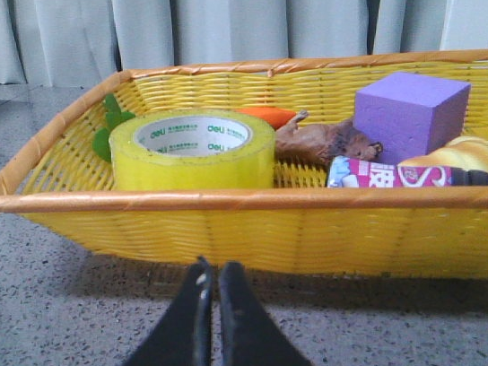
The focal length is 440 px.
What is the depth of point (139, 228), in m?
0.217
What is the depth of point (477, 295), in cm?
22.8
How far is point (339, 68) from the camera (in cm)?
42.2
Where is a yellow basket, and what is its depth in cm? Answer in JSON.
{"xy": [300, 226], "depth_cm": 20.1}
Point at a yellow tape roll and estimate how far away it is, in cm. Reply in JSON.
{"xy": [197, 148], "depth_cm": 34.6}
